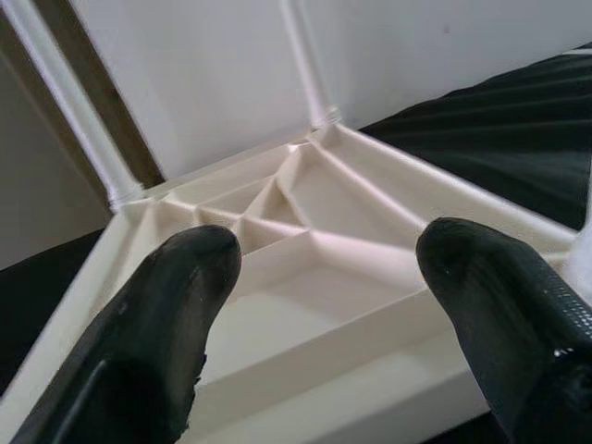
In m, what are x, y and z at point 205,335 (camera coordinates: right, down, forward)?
(-0.020, 0.024, 0.079)

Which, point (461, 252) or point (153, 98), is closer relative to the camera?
point (461, 252)

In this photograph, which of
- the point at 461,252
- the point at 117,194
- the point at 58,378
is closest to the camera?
the point at 58,378

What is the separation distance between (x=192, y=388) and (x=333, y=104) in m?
0.60

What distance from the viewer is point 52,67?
0.49 metres

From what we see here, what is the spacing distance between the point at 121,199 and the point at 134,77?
0.19 m

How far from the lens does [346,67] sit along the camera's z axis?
0.61 metres

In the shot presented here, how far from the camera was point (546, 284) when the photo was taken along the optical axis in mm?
63

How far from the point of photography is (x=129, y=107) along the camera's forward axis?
22.86 inches

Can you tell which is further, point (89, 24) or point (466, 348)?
point (89, 24)

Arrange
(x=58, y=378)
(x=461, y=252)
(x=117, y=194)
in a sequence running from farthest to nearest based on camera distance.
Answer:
1. (x=117, y=194)
2. (x=461, y=252)
3. (x=58, y=378)

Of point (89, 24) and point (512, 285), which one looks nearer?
point (512, 285)

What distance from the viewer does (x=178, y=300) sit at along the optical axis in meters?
0.07

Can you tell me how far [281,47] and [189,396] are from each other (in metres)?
0.60

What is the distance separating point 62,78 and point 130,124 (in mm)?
118

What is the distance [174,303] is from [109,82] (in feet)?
2.04

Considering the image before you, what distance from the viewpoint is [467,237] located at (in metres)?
0.08

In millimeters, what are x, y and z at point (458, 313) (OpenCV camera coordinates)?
(35, 20, 82)

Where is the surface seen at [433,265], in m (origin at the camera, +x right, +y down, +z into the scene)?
(0.031, 0.010, 0.087)

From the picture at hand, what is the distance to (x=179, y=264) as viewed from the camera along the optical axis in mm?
73

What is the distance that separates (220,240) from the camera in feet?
0.30

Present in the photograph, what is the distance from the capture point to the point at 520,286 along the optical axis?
2.58 inches
